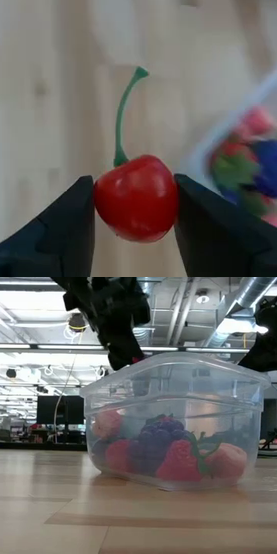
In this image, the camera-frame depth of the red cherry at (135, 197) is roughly 9.2 centimetres.
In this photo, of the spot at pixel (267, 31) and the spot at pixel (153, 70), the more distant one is the spot at pixel (267, 31).
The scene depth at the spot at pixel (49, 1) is 30.9 centimetres.
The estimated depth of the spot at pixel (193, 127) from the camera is 33.2 centimetres.
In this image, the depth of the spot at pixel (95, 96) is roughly 30.0 centimetres.
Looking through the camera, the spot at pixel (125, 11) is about 34.2 centimetres away.
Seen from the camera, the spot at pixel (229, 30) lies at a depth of 39.1 centimetres.
